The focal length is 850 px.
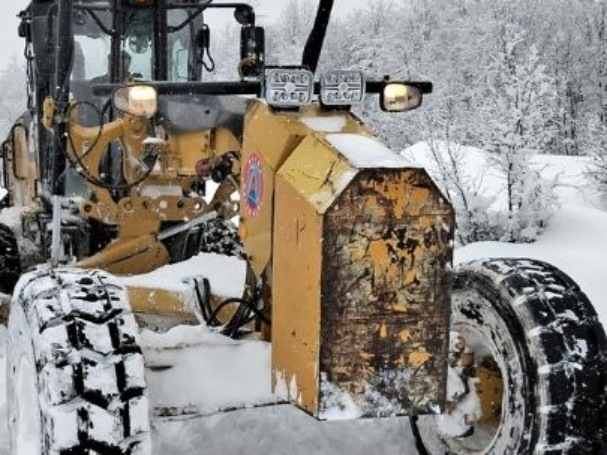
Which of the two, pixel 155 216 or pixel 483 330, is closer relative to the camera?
pixel 483 330

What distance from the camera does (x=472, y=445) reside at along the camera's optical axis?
401 centimetres

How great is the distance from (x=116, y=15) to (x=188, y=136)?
2180 mm

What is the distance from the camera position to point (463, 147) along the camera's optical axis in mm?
14925

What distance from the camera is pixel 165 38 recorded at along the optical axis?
22.3 ft

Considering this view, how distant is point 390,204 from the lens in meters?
3.08

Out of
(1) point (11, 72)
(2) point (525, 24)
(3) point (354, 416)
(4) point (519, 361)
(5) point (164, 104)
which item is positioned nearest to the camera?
(3) point (354, 416)

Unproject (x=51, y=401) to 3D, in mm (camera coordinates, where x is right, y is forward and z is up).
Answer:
(-899, 2960, -627)

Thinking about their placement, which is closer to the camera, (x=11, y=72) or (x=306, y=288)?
(x=306, y=288)

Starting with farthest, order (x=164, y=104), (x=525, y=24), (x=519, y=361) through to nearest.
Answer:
1. (x=525, y=24)
2. (x=164, y=104)
3. (x=519, y=361)

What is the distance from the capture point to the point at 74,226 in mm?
6298

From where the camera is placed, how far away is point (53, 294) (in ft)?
10.9

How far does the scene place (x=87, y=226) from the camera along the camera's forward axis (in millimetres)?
6312

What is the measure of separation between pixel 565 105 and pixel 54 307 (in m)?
37.2

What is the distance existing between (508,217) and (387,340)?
8.31 m

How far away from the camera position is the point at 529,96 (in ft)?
38.3

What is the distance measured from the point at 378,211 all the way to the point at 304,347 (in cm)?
56

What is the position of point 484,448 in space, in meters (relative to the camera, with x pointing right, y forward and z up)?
(0.80, 3.92, -0.98)

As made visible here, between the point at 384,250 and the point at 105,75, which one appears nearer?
the point at 384,250

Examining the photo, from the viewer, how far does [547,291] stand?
12.1ft

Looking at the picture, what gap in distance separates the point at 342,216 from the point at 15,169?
5.95m

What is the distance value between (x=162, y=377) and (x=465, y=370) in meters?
1.36

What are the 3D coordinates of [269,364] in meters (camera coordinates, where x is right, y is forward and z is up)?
(-0.14, 3.51, -0.56)
